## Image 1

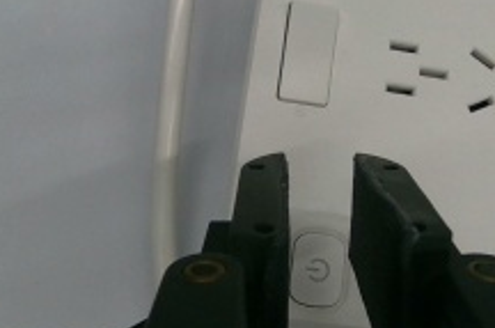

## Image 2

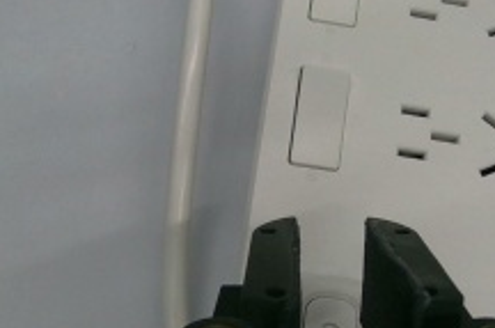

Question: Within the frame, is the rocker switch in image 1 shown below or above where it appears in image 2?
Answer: above

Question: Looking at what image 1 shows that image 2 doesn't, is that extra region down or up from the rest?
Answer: down

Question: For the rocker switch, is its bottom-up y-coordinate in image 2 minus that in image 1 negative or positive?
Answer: negative

